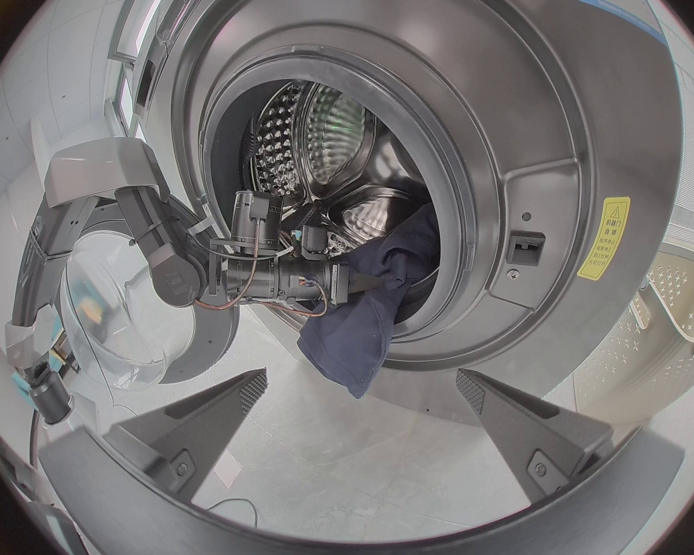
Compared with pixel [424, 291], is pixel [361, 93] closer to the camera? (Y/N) Y.
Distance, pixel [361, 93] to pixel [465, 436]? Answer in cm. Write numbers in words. Fifty-eight centimetres.
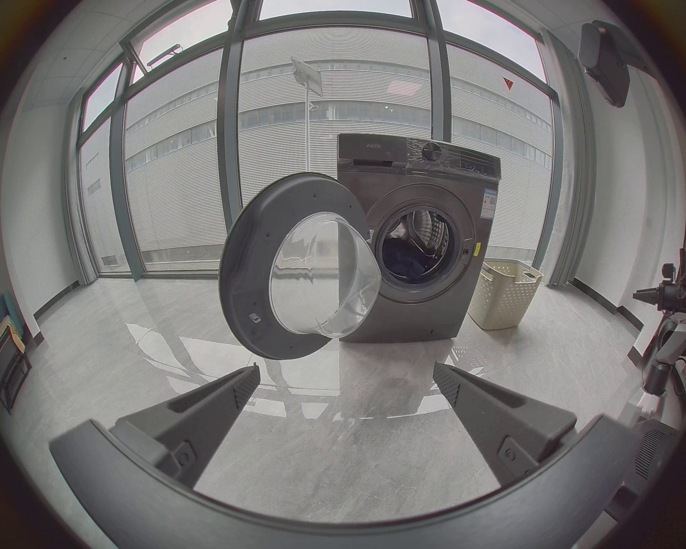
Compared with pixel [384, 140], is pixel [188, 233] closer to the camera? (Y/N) N.
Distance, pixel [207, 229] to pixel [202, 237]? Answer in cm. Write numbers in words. Eleven centimetres.
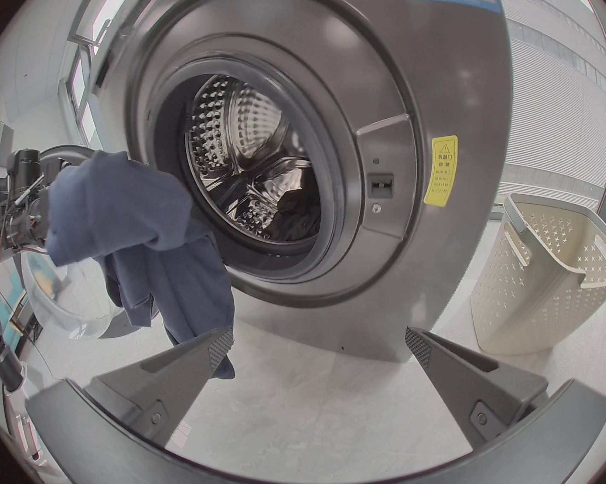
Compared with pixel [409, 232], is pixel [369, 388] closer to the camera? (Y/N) N.
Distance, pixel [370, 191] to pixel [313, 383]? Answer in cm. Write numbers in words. Forty-eight centimetres.
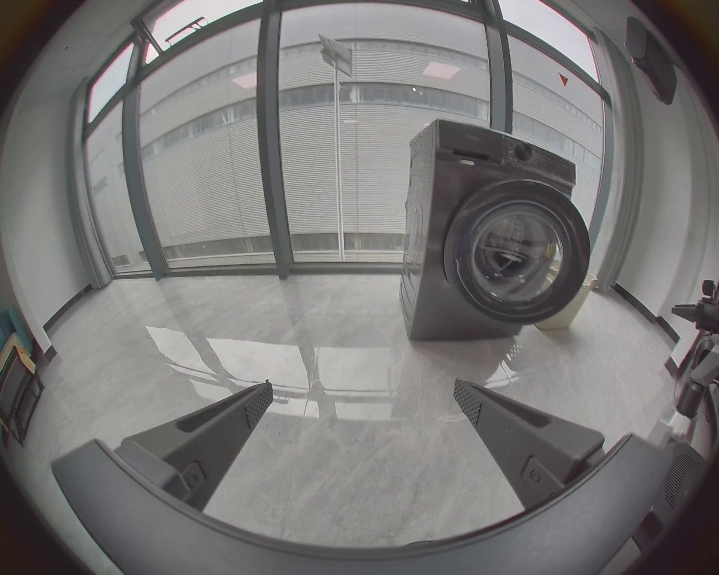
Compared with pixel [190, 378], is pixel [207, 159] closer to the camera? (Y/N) N.
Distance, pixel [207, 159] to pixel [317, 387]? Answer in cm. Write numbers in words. One hundred sixty-five centimetres.
